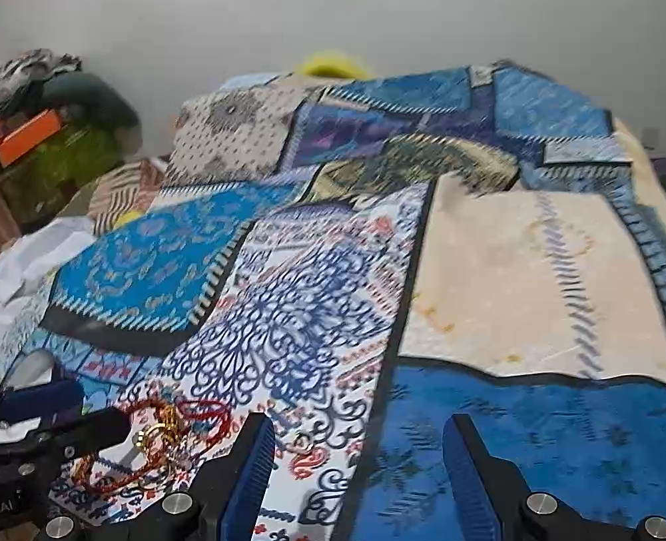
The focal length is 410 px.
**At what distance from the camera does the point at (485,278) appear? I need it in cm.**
Maybe 24.5 cm.

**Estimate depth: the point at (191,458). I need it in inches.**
Roughly 6.4 in.

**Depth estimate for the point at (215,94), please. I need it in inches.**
Roughly 27.0 in from the viewpoint.

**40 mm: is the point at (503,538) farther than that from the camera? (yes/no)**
yes

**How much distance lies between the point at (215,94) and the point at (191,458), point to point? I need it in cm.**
That's roughly 68.0 cm.

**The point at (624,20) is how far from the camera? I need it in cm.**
96.8 cm, roughly.

